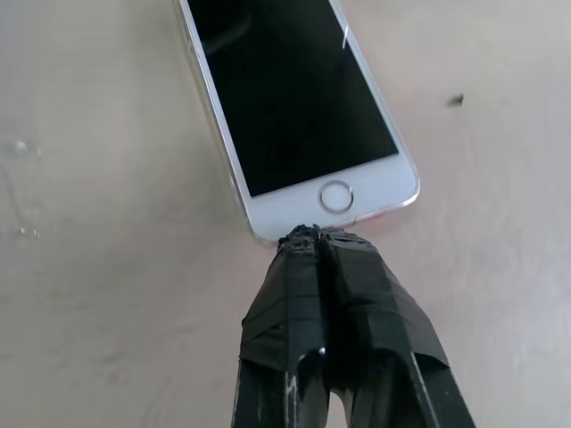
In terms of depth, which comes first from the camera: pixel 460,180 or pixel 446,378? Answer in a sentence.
Pixel 446,378 is closer to the camera.
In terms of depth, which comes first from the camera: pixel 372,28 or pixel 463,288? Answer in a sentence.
Pixel 463,288 is closer to the camera.
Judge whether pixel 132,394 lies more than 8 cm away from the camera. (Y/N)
Y
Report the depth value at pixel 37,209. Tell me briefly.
12.1 cm or so.
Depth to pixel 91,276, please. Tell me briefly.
11.7 cm or so.
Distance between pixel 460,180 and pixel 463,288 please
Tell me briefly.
Estimated: 3.9 cm.
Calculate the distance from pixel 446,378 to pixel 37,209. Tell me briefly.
Straight line: 13.2 cm.
